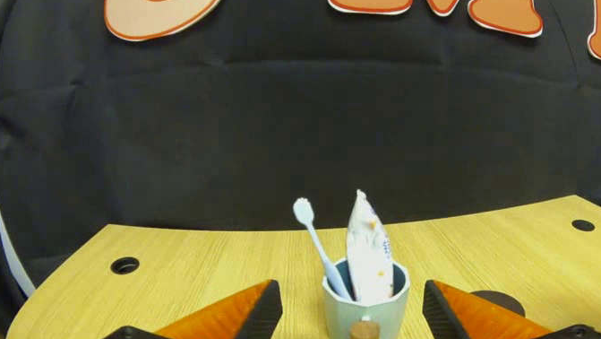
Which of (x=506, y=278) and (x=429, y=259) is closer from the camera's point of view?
(x=506, y=278)

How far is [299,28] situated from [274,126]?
0.569ft

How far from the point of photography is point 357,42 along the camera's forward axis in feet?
1.204

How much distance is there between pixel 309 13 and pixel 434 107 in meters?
0.253

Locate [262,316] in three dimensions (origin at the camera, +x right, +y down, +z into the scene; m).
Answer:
(-0.020, 0.077, 0.117)

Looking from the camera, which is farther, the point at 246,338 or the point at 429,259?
the point at 429,259

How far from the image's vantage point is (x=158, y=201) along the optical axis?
20.58 inches

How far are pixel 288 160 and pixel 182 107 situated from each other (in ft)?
0.671

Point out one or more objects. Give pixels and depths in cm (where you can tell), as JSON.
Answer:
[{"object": "toothpaste tube", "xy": [368, 255], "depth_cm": 22.0}, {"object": "wooden desk", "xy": [205, 261], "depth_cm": 44.7}, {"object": "white toothbrush", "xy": [316, 244]}, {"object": "dark round coaster", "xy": [496, 298]}]

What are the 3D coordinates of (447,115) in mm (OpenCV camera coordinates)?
(234, -99, 408)

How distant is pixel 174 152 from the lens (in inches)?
18.53

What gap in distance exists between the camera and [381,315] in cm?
21.2

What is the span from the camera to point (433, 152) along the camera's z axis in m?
0.441

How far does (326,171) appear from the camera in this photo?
1.539 feet

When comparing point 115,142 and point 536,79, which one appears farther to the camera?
point 115,142

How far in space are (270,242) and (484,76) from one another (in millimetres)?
491

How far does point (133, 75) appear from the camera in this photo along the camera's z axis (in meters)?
0.414

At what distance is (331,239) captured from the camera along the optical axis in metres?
0.494
